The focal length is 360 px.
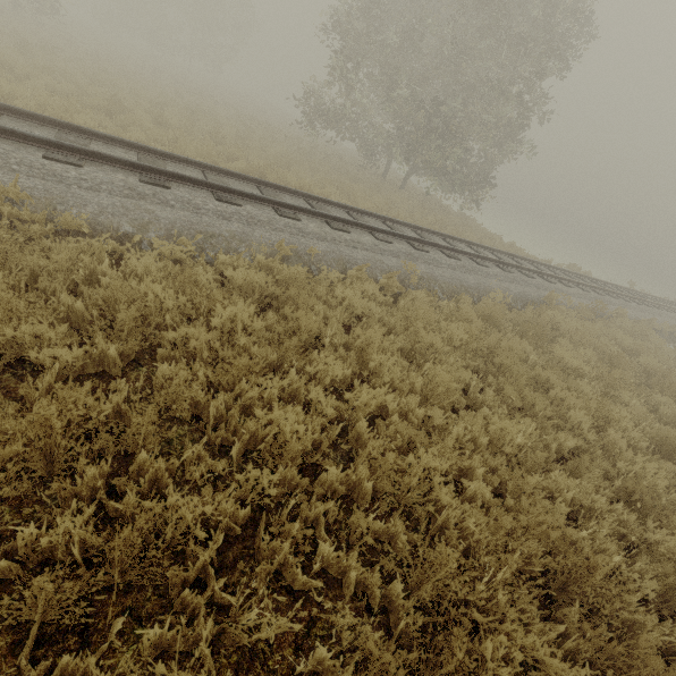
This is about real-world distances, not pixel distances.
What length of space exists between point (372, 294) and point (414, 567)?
5349mm

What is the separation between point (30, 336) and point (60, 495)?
1640 millimetres

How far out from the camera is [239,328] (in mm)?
4391

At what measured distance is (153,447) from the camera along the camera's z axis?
10.5 feet

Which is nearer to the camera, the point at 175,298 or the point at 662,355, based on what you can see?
the point at 175,298

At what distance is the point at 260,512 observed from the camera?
3.20m

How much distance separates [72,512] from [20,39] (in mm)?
23649

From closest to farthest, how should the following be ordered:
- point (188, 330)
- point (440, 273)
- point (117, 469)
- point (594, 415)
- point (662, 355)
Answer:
point (117, 469) < point (188, 330) < point (594, 415) < point (440, 273) < point (662, 355)

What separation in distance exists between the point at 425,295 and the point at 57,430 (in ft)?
23.3

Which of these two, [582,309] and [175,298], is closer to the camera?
[175,298]

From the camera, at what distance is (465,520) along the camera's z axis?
358cm

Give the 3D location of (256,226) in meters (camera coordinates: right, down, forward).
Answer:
(-1.68, -2.32, 7.53)

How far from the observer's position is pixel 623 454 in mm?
5589

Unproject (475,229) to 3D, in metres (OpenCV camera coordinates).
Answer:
(8.50, -6.69, 22.41)

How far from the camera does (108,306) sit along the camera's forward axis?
171 inches

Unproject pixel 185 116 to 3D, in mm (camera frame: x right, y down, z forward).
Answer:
(-6398, -9302, 15245)

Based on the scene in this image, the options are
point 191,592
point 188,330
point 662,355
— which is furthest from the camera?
point 662,355

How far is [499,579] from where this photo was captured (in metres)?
2.83

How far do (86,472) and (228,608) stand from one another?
139cm

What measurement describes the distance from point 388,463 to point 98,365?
3.14 meters

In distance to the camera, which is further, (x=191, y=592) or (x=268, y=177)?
(x=268, y=177)

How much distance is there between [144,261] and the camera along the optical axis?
16.4ft

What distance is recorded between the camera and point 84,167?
249 inches
